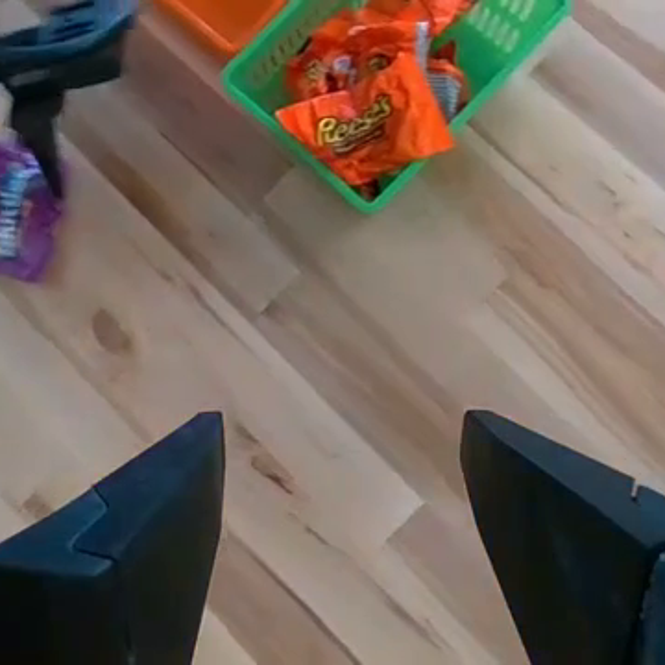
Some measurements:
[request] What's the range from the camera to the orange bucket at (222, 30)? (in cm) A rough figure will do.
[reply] 38 cm
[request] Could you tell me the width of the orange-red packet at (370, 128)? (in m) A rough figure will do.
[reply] 0.06 m
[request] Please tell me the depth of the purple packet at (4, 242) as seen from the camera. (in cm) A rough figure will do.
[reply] 38 cm
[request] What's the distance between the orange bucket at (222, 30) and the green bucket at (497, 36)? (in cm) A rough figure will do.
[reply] 17 cm
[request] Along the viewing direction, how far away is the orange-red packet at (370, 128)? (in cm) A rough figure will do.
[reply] 31 cm
